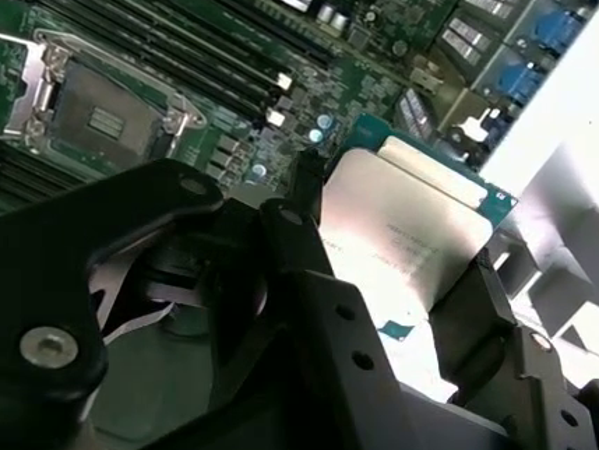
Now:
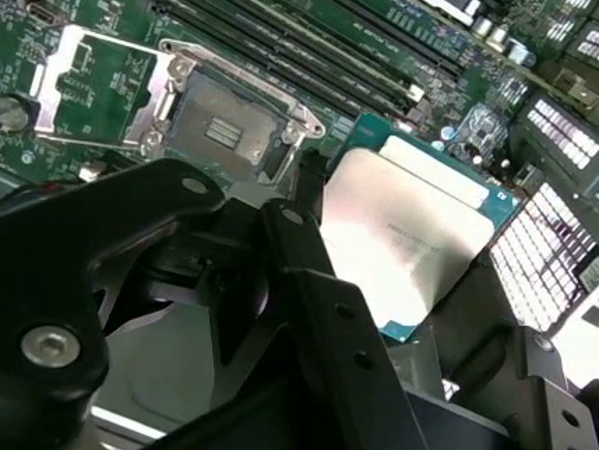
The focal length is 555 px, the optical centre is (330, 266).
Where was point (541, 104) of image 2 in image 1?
[410, 91]
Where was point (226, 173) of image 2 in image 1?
[112, 163]
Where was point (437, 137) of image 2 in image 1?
[315, 126]
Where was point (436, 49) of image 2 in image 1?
[307, 38]
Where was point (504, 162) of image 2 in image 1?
hidden
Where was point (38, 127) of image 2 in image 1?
out of view
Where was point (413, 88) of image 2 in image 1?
[281, 77]
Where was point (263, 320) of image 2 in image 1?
on the gripper
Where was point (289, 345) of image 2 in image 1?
on the gripper
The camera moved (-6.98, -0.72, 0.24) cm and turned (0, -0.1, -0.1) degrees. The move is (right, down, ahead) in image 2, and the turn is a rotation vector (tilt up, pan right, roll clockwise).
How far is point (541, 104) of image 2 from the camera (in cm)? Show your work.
Same point in image 1: (410, 91)
Lens distortion: small
With the camera's turn undone = (410, 91) rotated by (0, 0.1, 0.1) degrees = (411, 91)
Disparity in x = 411 − 541 = -130 px
Pixels from centre = 411 − 330 = 81 px
Depth = (focal length × move right − pixels from centre × move ahead) ÷ disparity = (555 × (-6.98) − 81 × 0.24) ÷ (-130) = (-3873.9 − 19.44) ÷ (-130) = -3893.34 ÷ (-130) = 29.9 cm
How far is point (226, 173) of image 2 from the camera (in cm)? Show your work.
Same point in image 1: (112, 163)
Lens distortion: small
With the camera's turn undone = (112, 163) rotated by (0, 0.1, 0.1) degrees = (113, 163)
Disparity in x = 113 − 226 = -113 px
Pixels from centre = 113 − 330 = -217 px
Depth = (focal length × move right − pixels from centre × move ahead) ÷ disparity = (555 × (-6.98) − (-217) × 0.24) ÷ (-113) = (-3873.9 − (-52.08)) ÷ (-113) = -3821.82 ÷ (-113) = 33.8 cm
